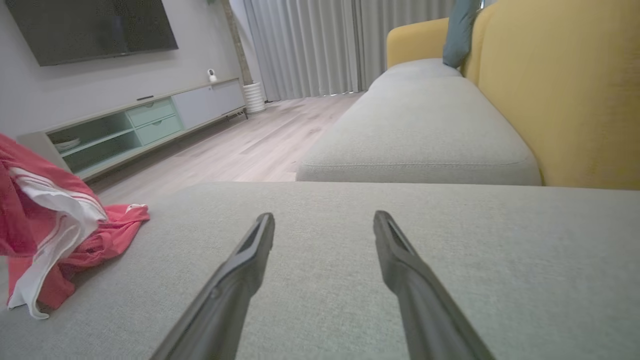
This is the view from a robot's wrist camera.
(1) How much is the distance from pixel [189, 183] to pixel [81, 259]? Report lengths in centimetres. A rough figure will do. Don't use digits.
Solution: One hundred forty-one centimetres.
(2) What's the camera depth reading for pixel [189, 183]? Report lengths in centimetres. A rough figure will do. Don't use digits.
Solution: One hundred sixty-one centimetres.
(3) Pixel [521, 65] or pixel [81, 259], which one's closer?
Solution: Pixel [81, 259].
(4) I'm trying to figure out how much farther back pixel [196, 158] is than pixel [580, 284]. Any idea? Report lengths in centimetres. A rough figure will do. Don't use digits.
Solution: One hundred eighty-six centimetres.
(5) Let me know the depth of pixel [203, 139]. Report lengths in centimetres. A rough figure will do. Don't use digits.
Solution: Two hundred sixty-two centimetres.
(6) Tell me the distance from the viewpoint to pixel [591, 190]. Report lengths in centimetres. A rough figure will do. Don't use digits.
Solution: Thirty-two centimetres.
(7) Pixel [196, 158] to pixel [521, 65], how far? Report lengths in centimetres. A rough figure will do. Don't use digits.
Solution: Two hundred eleven centimetres.
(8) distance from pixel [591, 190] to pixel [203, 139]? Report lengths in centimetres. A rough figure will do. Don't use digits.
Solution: Two hundred eighty-nine centimetres.
